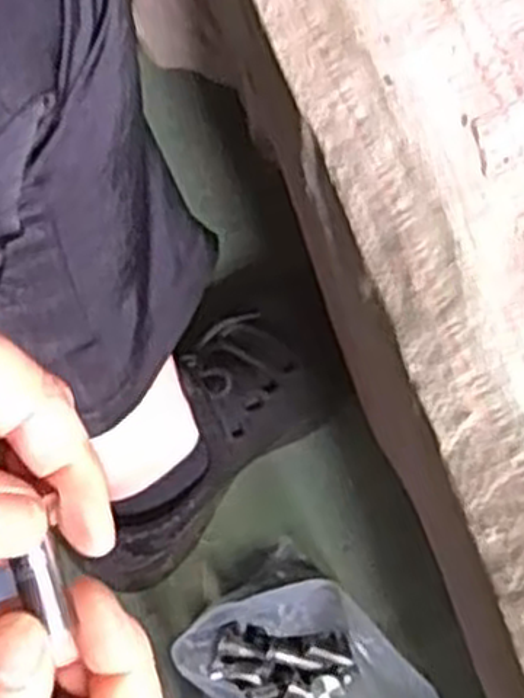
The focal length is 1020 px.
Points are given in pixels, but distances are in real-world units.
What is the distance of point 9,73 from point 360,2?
147mm

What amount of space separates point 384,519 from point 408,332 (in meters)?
0.292

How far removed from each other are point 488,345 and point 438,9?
0.486 ft

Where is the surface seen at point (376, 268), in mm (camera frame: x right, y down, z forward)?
(47, -33, 411)

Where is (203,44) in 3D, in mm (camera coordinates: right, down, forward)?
(-38, -199, 658)

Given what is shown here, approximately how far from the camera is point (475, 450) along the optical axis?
38.7cm

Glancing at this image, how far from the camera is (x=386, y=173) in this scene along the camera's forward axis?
0.406 m

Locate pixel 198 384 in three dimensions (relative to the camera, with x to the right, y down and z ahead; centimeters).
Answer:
(-3.4, 1.9, 58.0)

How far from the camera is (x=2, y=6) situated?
0.356 meters

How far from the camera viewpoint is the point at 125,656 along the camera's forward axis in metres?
0.259

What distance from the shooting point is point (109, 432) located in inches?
21.69

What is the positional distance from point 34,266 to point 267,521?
0.281 meters

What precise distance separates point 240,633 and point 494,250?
33.2 centimetres

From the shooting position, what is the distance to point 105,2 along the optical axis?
0.399m

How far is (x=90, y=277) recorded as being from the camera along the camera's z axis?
46.7 centimetres

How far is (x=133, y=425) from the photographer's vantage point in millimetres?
557

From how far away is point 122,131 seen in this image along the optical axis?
43.2cm
